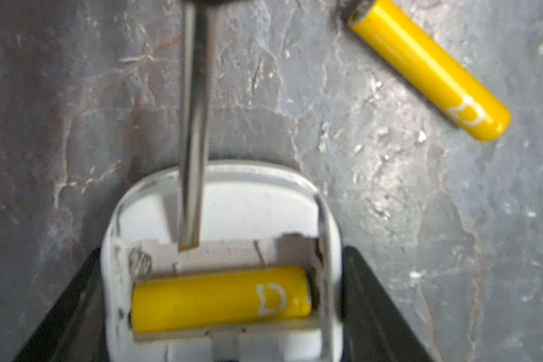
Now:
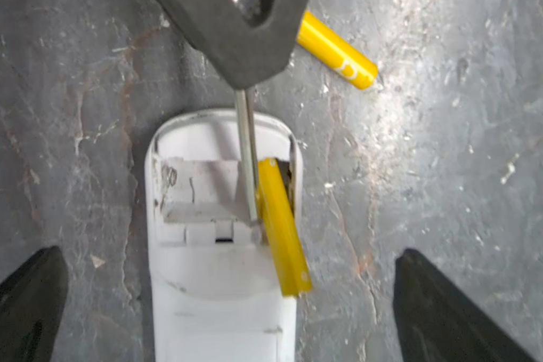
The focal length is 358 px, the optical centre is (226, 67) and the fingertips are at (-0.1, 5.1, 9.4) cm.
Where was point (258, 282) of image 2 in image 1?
out of view
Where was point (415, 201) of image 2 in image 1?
[537, 304]
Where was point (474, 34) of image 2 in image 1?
out of view
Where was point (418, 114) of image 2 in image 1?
out of view
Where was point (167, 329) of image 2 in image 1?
out of view
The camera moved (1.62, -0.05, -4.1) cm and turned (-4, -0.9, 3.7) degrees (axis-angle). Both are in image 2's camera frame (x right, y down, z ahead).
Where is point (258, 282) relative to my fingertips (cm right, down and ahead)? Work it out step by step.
Match in image 1: out of view, so can't triangulate
Depth by eye ≈ 13.1 cm
Right of the camera ≈ 1.2 cm
Down from the camera ≈ 7.4 cm
From the fingertips = (right, down, depth) - fingertips = (1.2, 7.4, 13.1) - (-0.1, 5.1, 9.4) = (1.3, 2.3, 3.7) cm
Between the fingers? no
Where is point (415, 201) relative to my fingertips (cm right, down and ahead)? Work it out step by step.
Match in image 1: (537, 304)
Lens distortion: small
Corrected for the turn = (537, 304) rotated by (4, 0.9, -3.7) degrees = (548, 253)
Shift in x = 548 - 415 = 133 px
Pixels from centre = 548 - 226 = 322 px
Depth = (focal length · move right - pixels from centre · move ahead) / shift = (358 · 1.62 - 322 · (-4.1)) / 133 = (579.96 - (-1320.2)) / 133 = 1900.16 / 133 = 14.3 cm
Right of the camera ≈ 7.6 cm
Down from the camera ≈ 5.0 cm
From the fingertips = (right, down, depth) - fingertips = (7.6, 5.0, 14.3) - (-0.1, 5.1, 9.4) = (7.7, -0.1, 4.9) cm
Between the fingers? no
